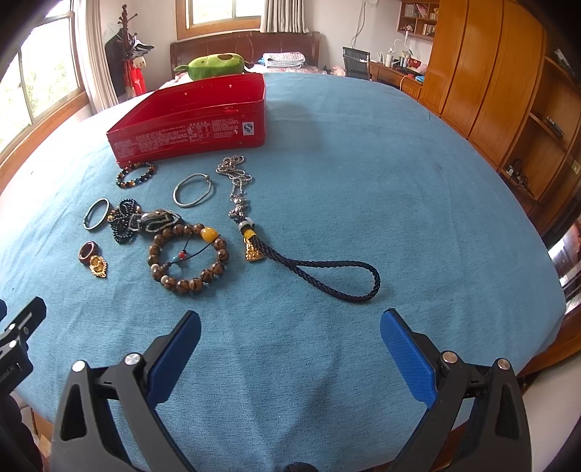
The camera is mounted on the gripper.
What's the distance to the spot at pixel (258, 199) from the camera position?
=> Approximately 228 mm
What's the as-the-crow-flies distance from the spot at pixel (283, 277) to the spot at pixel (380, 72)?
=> Approximately 2906 mm
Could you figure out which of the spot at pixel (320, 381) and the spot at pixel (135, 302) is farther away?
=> The spot at pixel (135, 302)
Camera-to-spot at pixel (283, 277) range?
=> Approximately 181 mm
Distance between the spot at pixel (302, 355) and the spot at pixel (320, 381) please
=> Approximately 23 mm
